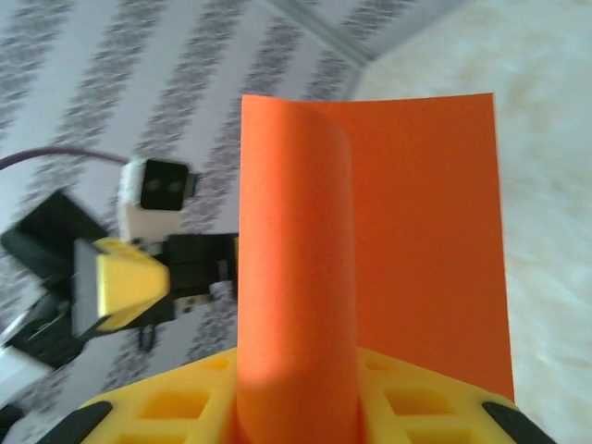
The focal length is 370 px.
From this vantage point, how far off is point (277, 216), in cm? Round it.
6 centimeters

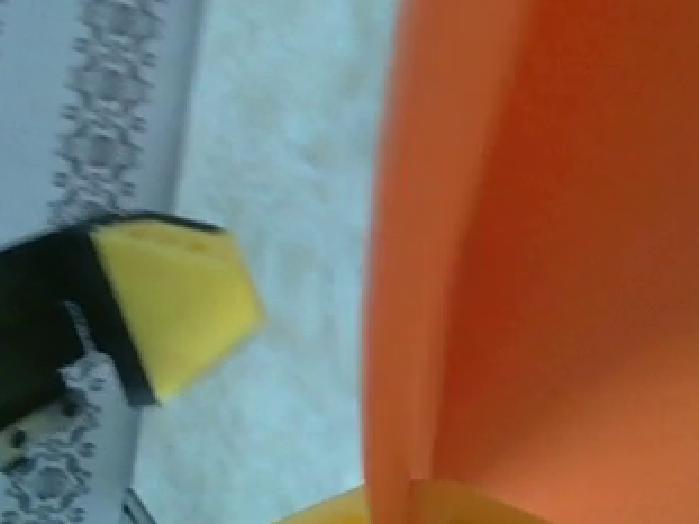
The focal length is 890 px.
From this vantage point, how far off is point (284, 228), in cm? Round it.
58 centimeters

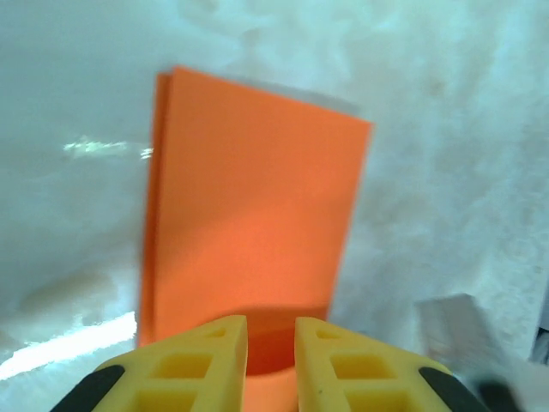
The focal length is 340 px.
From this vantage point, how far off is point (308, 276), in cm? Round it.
15 centimeters

